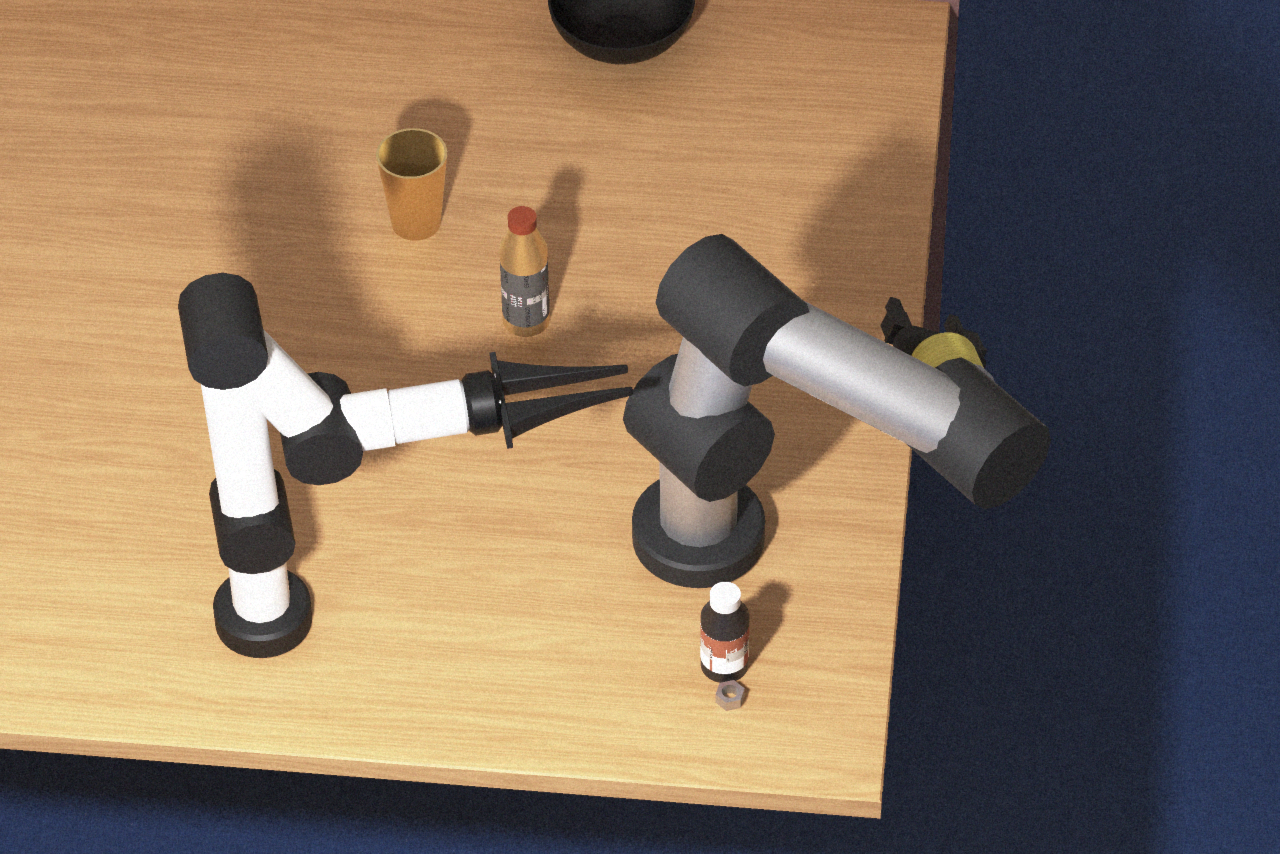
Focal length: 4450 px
How far is the bowl @ (621, 27) from where the picture was taken?
Answer: Roughly 5.03 m
Distance of the cup @ (413, 181) from the lens?
Answer: Roughly 4.73 m
distance from camera to the nut @ (727, 689)?
Answer: Roughly 4.40 m
The bowl @ (621, 27) and the bottle @ (524, 275): distance?
Answer: Roughly 0.49 m
How far does the bottle @ (524, 275) lie from the point of view of this shot?
Answer: Roughly 4.65 m
Compute the depth of the spot at pixel (711, 815) in camera coordinates.
Answer: Roughly 5.09 m
Tell me how far into the scene the spot at pixel (751, 572) sits, measured from the camera.
Answer: Roughly 4.51 m
